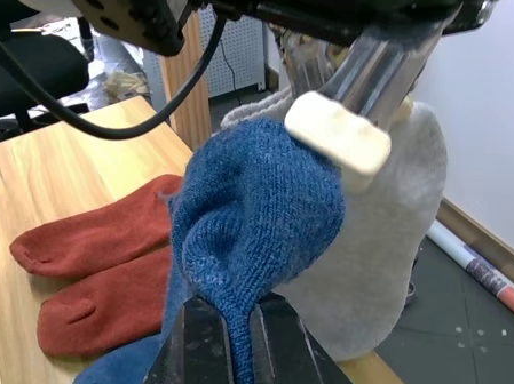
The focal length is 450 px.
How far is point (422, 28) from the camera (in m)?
0.10
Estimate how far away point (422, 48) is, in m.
0.11
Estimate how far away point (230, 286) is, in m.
0.09
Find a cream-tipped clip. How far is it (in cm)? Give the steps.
Location: (339, 132)
Edge pixels: (299, 97), (378, 170)
Size in pixels = sqrt((378 - 299)^2 + (170 - 97)^2) = 108 px
Real size ≈ 2.5 cm
Depth = focal length * real size / size in pixels = 450 * 2.5 / 108 = 10.4 cm
